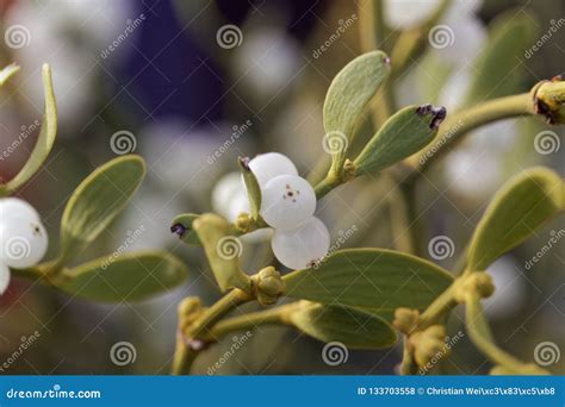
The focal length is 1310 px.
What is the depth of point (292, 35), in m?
0.253
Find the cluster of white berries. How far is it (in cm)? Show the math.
Position in the image: (279, 208)
Endpoints: (234, 173), (323, 256)
Span in pixels = √((323 - 234)² + (256 - 173)²) = 122 px
Actual span ≈ 1.9 cm
Depth = focal length · actual span / span in pixels = 1310 · 1.9 / 122 = 20.4 cm
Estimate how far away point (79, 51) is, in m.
0.250
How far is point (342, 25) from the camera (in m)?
0.256
